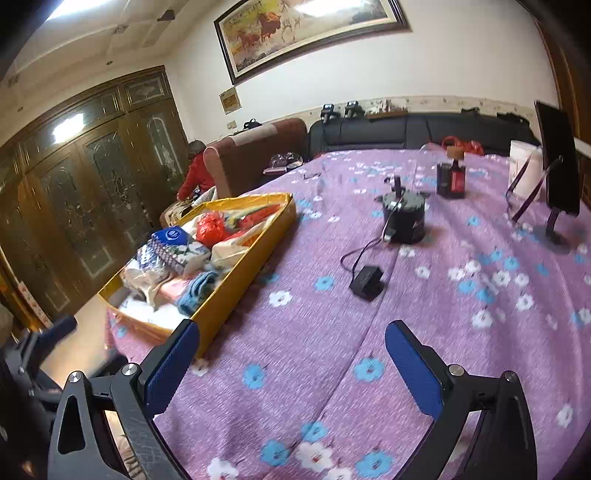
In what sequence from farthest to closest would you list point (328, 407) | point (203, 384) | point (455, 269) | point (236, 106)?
point (236, 106)
point (455, 269)
point (203, 384)
point (328, 407)

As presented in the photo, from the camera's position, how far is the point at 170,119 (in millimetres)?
2645

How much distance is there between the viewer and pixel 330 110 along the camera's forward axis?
157.2 centimetres

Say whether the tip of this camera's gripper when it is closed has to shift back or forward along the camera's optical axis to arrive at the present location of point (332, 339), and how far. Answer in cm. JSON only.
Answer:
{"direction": "forward", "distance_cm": 6.0}

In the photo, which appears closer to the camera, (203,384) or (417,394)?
(417,394)

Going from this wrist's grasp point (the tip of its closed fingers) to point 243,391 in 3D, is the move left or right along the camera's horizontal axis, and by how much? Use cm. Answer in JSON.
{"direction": "left", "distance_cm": 4.1}

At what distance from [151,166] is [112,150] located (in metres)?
0.690

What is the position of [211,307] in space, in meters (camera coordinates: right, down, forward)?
(-0.078, 0.051, 0.209)

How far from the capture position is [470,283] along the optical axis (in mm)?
181

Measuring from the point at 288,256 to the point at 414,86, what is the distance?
1.768 meters

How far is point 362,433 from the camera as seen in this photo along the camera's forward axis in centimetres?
11.4

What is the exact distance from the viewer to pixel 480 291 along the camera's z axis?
0.167 m

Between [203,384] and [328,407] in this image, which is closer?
[328,407]

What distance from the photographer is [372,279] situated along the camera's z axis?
0.697 feet

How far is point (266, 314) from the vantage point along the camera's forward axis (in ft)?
0.771

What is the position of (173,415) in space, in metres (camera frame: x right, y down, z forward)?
(-0.104, 0.141, 0.143)

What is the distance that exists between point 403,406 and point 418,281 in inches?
5.28

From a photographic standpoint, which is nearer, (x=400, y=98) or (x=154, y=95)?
(x=400, y=98)

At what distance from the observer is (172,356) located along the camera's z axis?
7.7cm

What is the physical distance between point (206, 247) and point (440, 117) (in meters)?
1.627

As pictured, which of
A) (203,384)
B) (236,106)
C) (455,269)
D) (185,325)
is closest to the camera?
(185,325)

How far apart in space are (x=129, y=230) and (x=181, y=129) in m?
1.734

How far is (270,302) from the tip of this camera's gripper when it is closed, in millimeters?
122

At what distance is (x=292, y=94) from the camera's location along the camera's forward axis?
1.771m

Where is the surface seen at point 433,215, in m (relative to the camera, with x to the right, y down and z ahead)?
(0.222, -0.062, 0.300)

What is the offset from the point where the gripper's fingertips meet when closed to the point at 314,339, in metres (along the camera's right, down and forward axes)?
(0.020, 0.039, 0.065)

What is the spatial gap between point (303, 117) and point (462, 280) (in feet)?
7.076
